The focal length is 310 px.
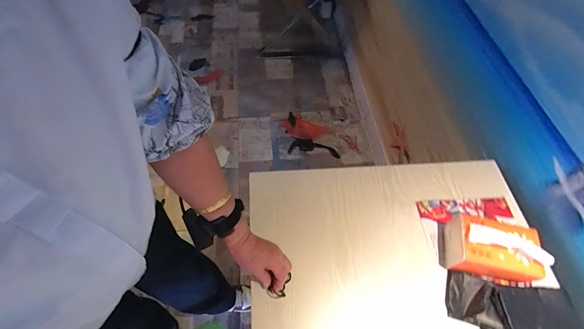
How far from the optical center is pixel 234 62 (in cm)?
216.1

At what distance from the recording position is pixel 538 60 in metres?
0.892

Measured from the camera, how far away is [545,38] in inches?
32.80

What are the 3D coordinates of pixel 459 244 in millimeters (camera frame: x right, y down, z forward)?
(315, 150, 575)

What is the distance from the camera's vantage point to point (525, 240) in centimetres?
55.7

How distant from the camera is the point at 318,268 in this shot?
0.674 metres

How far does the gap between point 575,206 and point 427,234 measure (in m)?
0.298

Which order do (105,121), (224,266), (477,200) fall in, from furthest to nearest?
(224,266)
(477,200)
(105,121)

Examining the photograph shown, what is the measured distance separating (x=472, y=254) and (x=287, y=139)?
1248 mm

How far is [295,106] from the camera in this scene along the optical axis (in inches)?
76.16

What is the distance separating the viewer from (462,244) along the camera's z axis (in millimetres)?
570

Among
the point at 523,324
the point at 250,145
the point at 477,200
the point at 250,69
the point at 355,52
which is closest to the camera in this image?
the point at 523,324

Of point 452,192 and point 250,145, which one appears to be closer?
point 452,192

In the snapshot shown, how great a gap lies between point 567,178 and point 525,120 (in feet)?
0.627

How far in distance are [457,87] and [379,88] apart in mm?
595

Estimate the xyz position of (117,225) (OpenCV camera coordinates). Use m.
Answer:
(-0.165, 0.058, 0.290)

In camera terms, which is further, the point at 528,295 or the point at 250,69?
the point at 250,69

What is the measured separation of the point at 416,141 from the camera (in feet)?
4.242

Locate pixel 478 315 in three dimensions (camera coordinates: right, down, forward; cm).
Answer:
(34.3, 27.7, 56.1)

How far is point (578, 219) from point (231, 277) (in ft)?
3.635

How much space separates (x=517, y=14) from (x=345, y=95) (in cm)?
110.0

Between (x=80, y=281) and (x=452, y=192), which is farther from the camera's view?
(x=452, y=192)

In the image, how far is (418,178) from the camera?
2.360 ft
